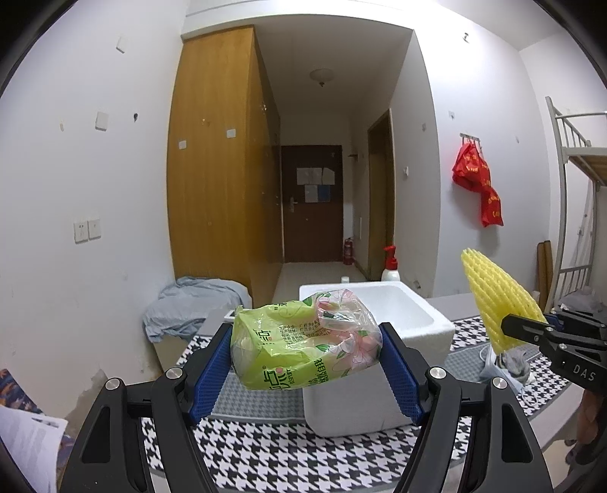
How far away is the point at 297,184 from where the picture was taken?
3814 mm

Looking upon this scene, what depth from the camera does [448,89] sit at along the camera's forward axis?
1101 millimetres

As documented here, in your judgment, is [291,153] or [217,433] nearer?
[217,433]

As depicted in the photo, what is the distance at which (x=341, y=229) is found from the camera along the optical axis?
13.169 ft

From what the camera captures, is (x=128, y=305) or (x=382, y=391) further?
(x=128, y=305)

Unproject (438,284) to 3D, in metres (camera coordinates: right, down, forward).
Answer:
(0.944, 0.149, 1.465)

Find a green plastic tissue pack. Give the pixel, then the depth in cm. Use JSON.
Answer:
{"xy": [300, 343], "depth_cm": 9.3}

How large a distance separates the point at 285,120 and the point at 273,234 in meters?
2.269

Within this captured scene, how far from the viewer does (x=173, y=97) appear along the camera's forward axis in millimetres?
1187

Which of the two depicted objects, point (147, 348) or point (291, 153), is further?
point (291, 153)

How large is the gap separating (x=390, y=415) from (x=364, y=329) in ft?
0.763

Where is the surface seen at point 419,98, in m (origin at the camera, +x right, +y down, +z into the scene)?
(0.875, -1.270, 1.292)

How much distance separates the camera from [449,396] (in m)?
0.058

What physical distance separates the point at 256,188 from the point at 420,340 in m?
1.780

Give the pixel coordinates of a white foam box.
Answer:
[417,322]

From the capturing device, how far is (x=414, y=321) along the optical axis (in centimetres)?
29.0

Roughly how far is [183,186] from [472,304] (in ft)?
5.581

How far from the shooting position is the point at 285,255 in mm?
4107

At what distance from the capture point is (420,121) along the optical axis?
4.537 ft
